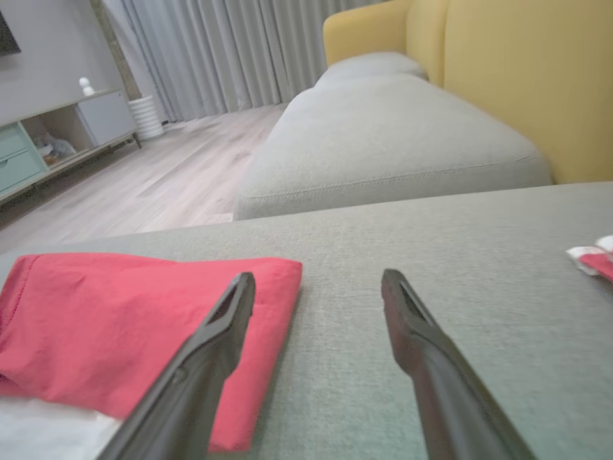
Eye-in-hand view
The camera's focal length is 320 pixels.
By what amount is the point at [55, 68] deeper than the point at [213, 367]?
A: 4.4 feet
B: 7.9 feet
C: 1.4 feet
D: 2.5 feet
B

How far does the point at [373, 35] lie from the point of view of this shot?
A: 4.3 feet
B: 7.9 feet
B

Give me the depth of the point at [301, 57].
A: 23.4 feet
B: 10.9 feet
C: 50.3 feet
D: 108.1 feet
B

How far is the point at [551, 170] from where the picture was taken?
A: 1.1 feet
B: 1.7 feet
B

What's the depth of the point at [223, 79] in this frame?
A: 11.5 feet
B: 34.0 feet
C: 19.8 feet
A

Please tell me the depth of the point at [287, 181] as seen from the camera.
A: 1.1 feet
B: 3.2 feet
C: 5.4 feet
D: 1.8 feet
D

